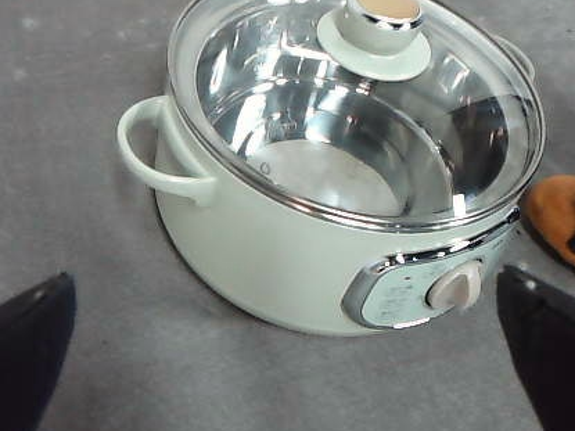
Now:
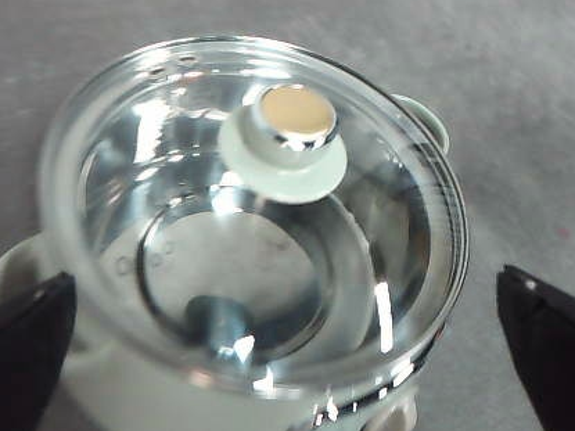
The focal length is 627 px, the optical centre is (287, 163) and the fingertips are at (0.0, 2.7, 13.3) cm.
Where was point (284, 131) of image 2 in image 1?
[376, 15]
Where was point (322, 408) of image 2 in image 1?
[393, 251]
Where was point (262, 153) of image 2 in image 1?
[356, 40]
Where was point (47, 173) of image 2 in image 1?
[173, 52]
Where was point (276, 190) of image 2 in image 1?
[366, 69]
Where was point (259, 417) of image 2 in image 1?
[336, 252]
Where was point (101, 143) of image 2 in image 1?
[221, 48]
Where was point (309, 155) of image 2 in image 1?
[396, 40]
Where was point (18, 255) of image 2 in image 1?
[145, 109]
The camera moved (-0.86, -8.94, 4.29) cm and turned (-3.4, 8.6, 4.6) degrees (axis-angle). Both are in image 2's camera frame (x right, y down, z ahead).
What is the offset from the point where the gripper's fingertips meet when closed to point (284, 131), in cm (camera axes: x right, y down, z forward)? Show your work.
Match in image 1: (376, 15)
Lens distortion: small
Corrected for the turn = (376, 15) rotated by (3.4, -8.6, -4.6) degrees = (268, -26)
Disparity in y = -26 - 131 = -157 px
Pixels from centre = -26 - 163 = -189 px
Depth = (focal length · move down - pixels from centre · move ahead) / disparity = (627 · (-8.94) - (-189) · 4.29) / (-157) = (-5605.38 - (-810.81)) / (-157) = -4794.57 / (-157) = 30.5 cm
Right of the camera = (x - centre x) · depth / focal length = (284 - 287) · 30.5 / 627 = -0.1 cm
Down from the camera = (y - centre y) · depth / focal length = (131 - 163) · 30.5 / 627 = -1.6 cm
Offset = (right, down, depth) - fingertips = (-0.1, -1.6, 30.5) - (0.0, 2.7, 13.3) = (-0.1, -4.3, 17.2) cm
Between the fingers? no
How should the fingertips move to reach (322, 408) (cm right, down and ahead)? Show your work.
Match in image 1: (393, 251)
Lens distortion: small
Corrected for the turn = (393, 251) rotated by (3.4, -8.6, -4.6) degrees = (303, 207)
Disparity in y = 207 - 408 = -201 px
Pixels from centre = 207 - 163 = 44 px
Depth = (focal length · move down - pixels from centre · move ahead) / disparity = (627 · (-8.94) - 44 · 4.29) / (-201) = (-5605.38 - 188.76) / (-201) = -5794.14 / (-201) = 28.8 cm
Right of the camera = (x - centre x) · depth / focal length = (322 - 287) · 28.8 / 627 = 1.6 cm
Down from the camera = (y - centre y) · depth / focal length = (408 - 163) · 28.8 / 627 = 11.3 cm
Offset = (right, down, depth) - fingertips = (1.6, 11.3, 28.8) - (0.0, 2.7, 13.3) = (1.6, 8.6, 15.5) cm
Between the fingers? no
